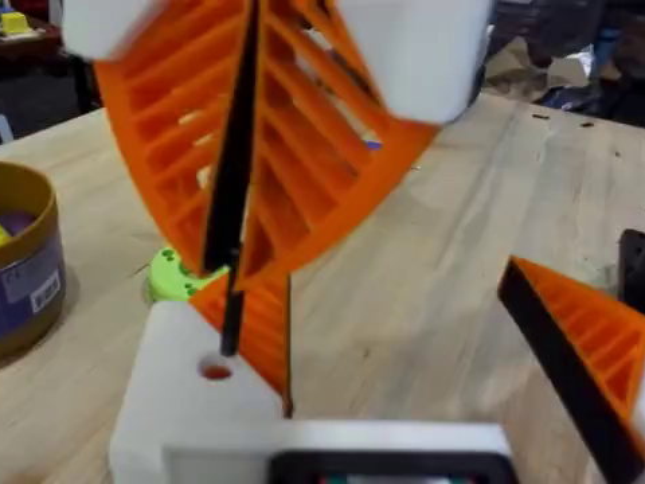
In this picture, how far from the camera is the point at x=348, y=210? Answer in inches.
4.7 in.
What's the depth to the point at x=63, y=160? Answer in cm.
57.5 cm.
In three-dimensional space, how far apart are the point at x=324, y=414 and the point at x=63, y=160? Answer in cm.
45.5 cm.
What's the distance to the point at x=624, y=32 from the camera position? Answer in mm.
1801 mm.
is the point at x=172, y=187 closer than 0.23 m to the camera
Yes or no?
Yes.
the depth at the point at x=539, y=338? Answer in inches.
5.9 in.
